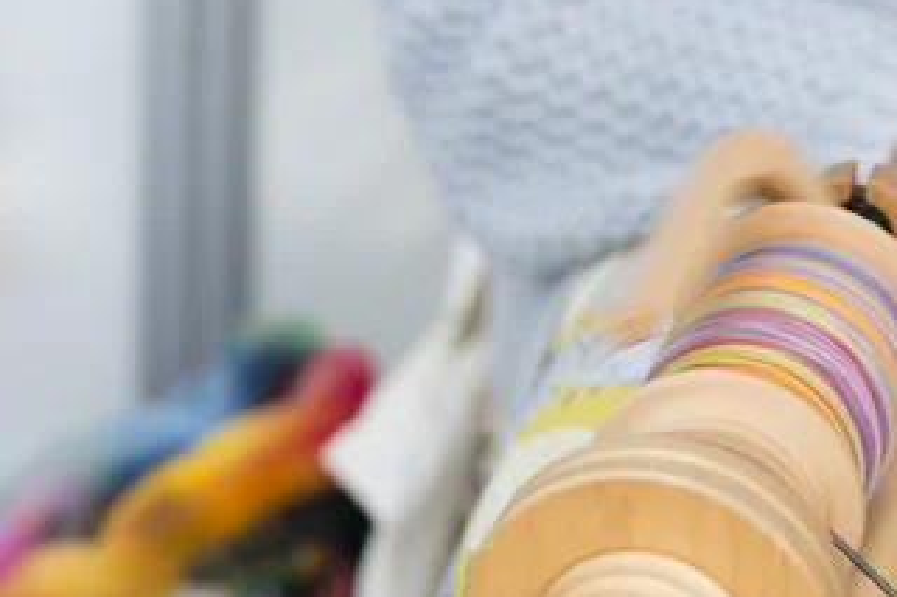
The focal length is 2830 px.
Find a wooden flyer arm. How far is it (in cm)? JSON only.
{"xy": [730, 191], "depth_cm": 85.0}
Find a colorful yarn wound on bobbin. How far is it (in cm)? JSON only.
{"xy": [808, 340], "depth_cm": 80.4}
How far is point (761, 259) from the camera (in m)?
0.839
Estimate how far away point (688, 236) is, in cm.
84.3
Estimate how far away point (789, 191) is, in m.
0.872
